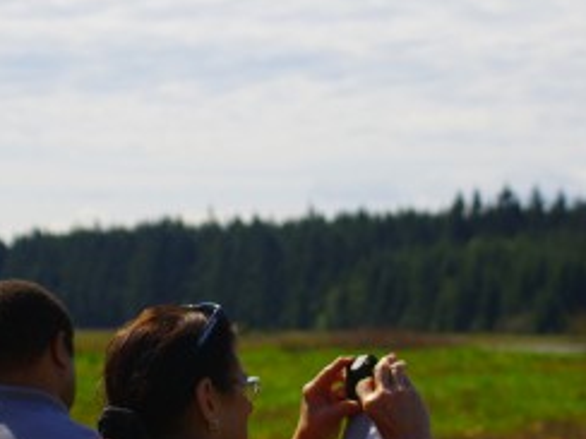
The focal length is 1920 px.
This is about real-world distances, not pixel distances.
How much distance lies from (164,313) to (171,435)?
0.78 ft

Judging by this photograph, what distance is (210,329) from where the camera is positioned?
11.7 ft

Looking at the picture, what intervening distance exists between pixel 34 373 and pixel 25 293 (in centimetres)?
19

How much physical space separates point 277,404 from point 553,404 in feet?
14.8

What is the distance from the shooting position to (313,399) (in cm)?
377

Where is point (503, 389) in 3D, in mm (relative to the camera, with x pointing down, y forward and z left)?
(2985, 33758, -3677)

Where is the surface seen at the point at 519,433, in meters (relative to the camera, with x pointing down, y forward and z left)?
(2.94, 26.54, -3.12)

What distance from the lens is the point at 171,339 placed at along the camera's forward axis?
3.54m

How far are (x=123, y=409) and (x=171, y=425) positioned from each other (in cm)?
9

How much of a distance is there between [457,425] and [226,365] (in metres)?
24.6

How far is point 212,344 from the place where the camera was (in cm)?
356

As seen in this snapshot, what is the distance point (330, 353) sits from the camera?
4312 centimetres

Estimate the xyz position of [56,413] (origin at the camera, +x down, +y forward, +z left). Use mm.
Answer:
(448, 4423, 545)

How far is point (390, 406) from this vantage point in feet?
11.7

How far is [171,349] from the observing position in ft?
11.6

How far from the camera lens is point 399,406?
355 centimetres

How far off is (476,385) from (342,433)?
102ft

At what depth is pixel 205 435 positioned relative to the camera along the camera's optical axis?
139 inches
